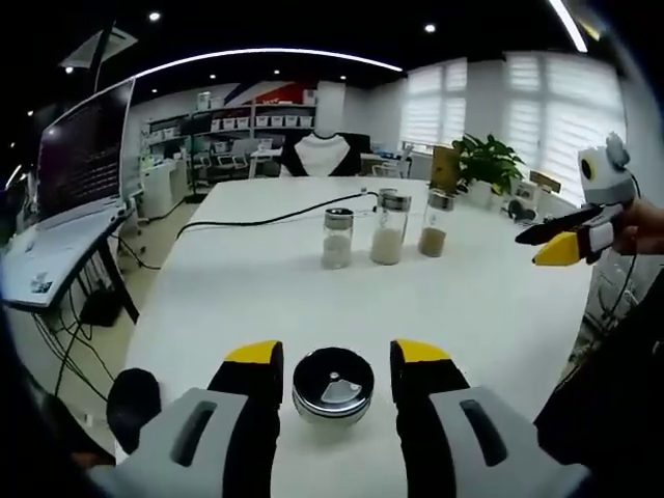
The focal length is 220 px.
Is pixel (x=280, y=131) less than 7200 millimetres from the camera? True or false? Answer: true
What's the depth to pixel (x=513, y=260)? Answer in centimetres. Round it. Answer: About 42 centimetres.
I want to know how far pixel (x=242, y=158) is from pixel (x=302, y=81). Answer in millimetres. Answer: Around 2379 millimetres, point to point.
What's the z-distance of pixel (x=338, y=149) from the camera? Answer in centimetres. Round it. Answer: About 118 centimetres from the camera.
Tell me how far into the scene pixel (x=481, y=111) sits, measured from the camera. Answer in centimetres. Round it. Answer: I'd estimate 201 centimetres.
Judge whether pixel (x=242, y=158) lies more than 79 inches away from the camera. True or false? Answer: true
